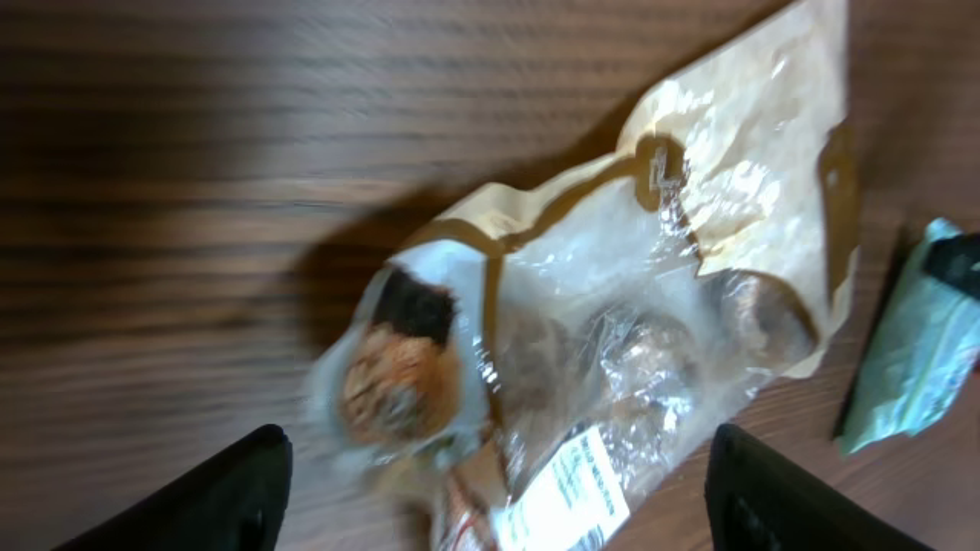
how far is the teal packet off the gripper centerline, left or right (m)? Number only. Positive means right.
Answer:
+0.221
How far away does the teal packet sit from the point where this was shot (m)? Number only.
Answer:
0.251
